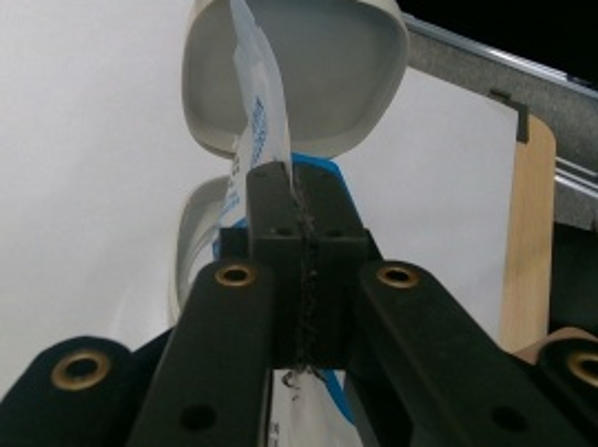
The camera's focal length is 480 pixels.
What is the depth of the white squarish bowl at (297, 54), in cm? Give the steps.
Physical span: about 7.4 cm
Edges: (182, 61), (406, 61)
Apparent span = 406 - 182 = 224 px
Distance from the camera = focal length * physical span / apparent span = 480 * 7.4 / 224 = 15.9 cm
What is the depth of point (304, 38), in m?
0.16
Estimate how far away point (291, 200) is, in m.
0.10
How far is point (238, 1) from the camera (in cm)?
13.3
